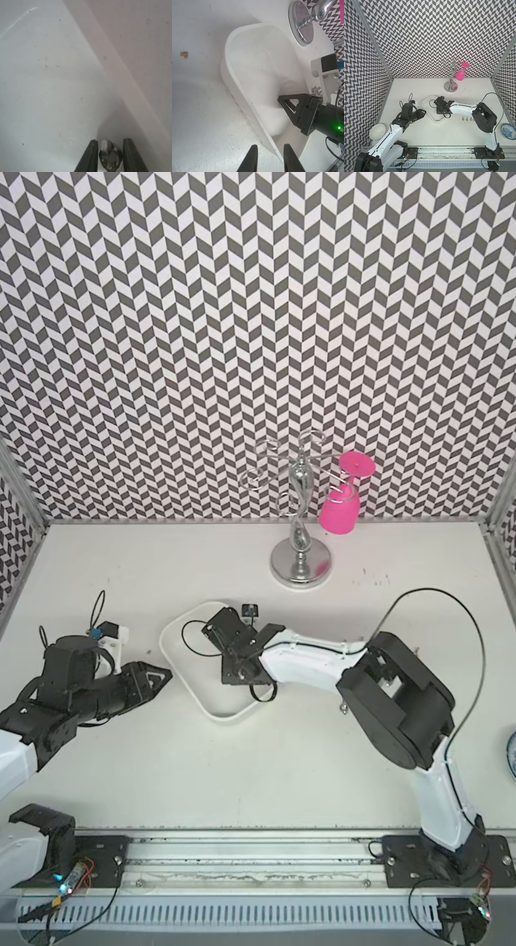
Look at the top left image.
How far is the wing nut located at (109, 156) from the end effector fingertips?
0.011 meters
